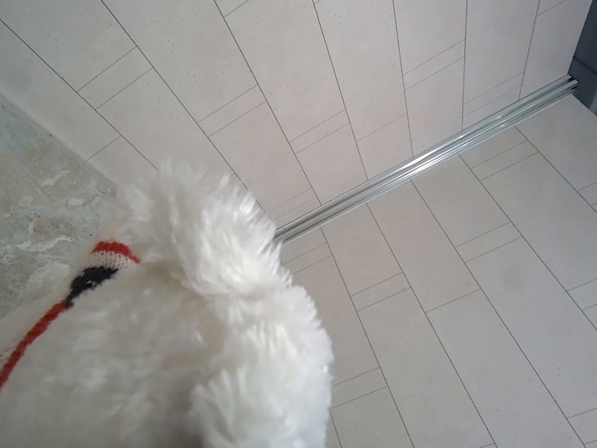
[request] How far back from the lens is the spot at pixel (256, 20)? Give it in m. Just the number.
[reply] 0.548
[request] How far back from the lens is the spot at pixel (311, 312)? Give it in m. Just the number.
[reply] 0.088
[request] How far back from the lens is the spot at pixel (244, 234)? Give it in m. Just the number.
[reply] 0.091
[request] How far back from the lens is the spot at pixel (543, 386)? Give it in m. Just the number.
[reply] 0.661
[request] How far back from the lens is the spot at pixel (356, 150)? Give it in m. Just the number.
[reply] 0.832
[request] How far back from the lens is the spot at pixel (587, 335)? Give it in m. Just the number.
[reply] 0.676
